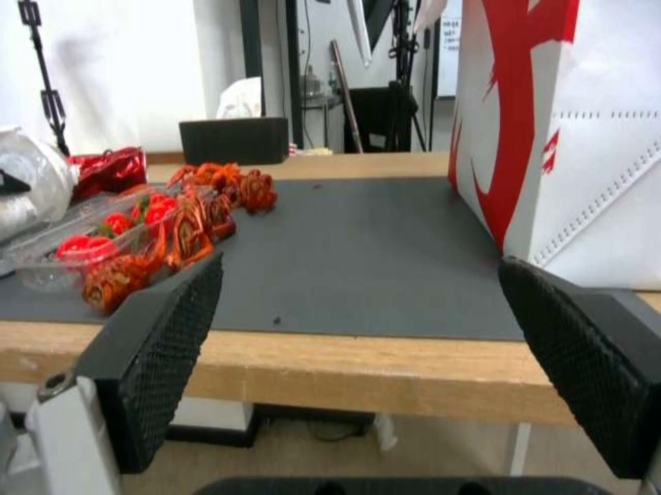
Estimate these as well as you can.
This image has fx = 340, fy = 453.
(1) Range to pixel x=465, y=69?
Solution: about 36.0 cm
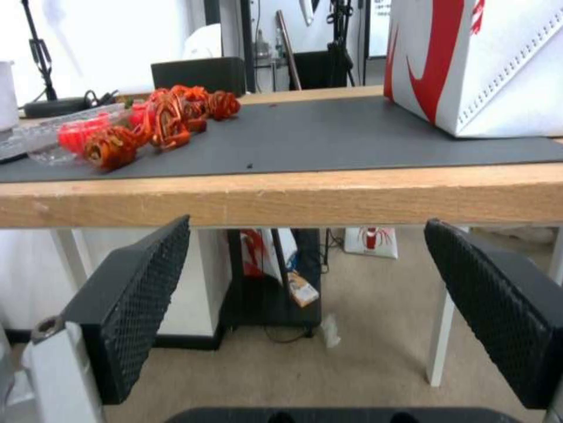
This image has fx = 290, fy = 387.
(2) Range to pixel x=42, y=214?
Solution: about 22.5 cm
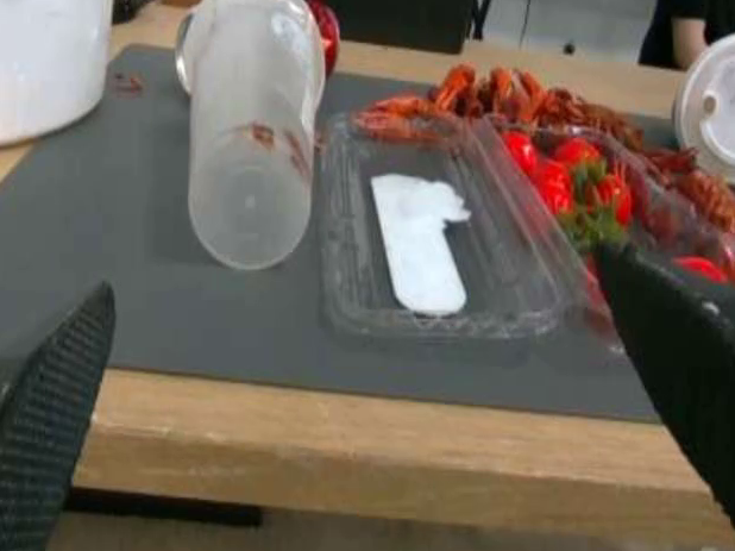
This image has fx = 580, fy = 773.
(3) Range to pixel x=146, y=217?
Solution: about 30.2 cm
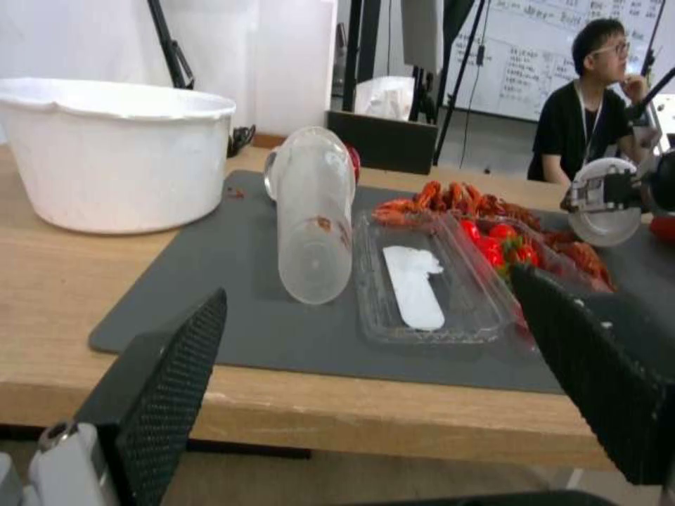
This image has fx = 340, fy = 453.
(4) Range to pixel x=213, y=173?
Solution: about 38.0 cm
